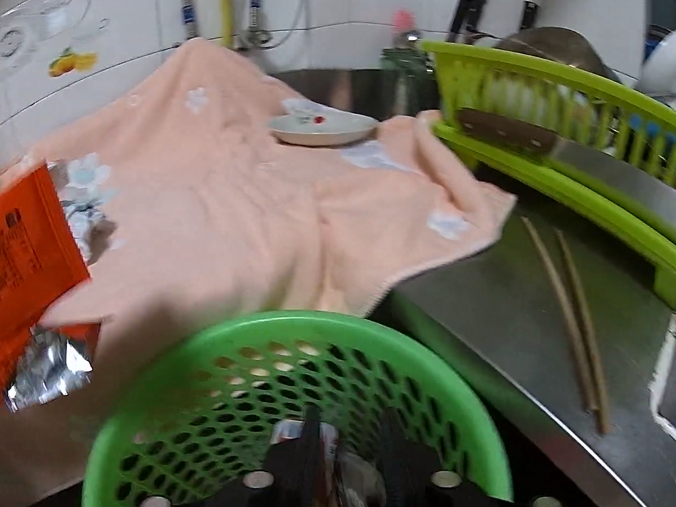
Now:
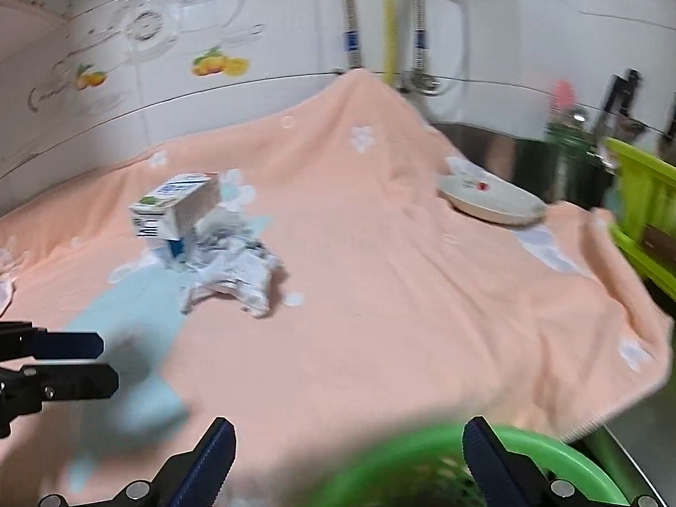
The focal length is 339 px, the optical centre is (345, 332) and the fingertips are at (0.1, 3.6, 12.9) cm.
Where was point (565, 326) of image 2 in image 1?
[360, 210]
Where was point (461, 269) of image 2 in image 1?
[261, 185]
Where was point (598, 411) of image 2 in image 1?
[389, 277]
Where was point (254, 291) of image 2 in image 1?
[79, 243]
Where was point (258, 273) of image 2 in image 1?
[83, 228]
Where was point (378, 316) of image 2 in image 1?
[176, 239]
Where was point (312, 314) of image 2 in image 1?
[127, 251]
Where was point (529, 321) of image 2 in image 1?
[308, 208]
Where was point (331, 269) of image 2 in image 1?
[151, 214]
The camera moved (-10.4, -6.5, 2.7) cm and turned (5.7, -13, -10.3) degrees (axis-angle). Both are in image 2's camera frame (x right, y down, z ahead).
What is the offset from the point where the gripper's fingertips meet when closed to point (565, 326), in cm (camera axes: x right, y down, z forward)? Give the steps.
In image 1: (360, 210)
Lens distortion: too large to triangulate
Depth: about 26.3 cm
Right of the camera: about 20.2 cm
Down from the camera: about -0.5 cm
From the fingertips = (right, down, depth) - fingertips = (20.2, -0.5, 26.3) - (0.1, 3.6, 12.9) = (20.1, -4.1, 13.4) cm
If I closed now, would that point be between the fingertips? no
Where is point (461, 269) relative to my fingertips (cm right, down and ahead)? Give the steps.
In image 1: (261, 185)
Lens distortion: too large to triangulate
Depth: about 32.7 cm
Right of the camera: about 11.7 cm
Down from the camera: about -6.4 cm
From the fingertips = (right, down, depth) - fingertips = (11.7, -6.4, 32.7) - (0.1, 3.6, 12.9) = (11.6, -10.0, 19.8) cm
If I closed now, would that point be between the fingertips? no
